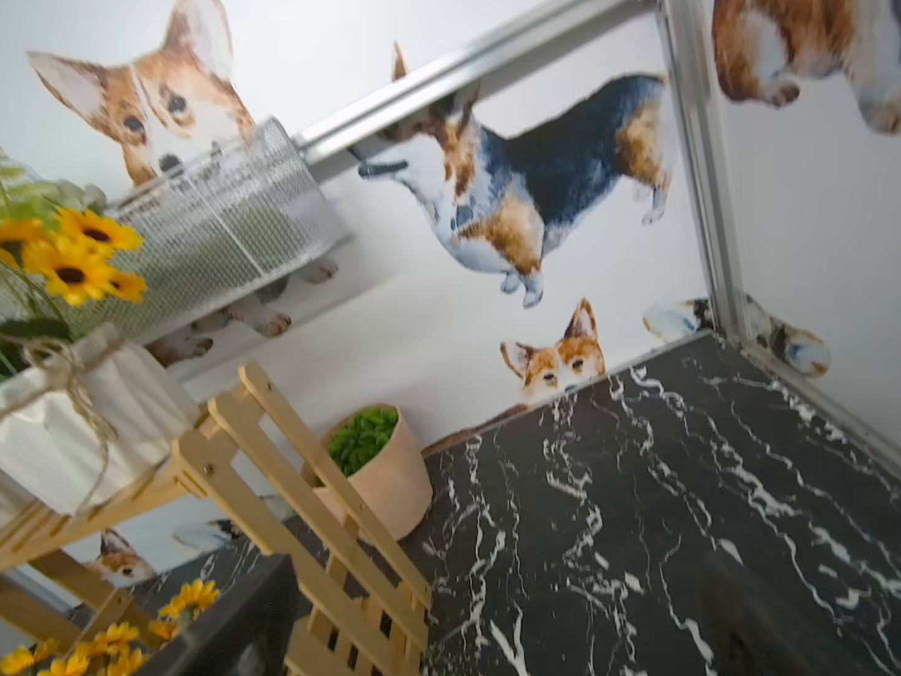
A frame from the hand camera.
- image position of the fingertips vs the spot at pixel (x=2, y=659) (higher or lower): higher
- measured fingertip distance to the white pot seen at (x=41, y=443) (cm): 27.4
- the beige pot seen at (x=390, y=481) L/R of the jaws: left
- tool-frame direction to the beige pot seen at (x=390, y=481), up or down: down
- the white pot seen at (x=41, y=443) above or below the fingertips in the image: above
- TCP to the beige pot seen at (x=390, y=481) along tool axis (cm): 29.2
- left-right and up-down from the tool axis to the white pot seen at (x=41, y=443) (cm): 24.5 left, then 5.8 down
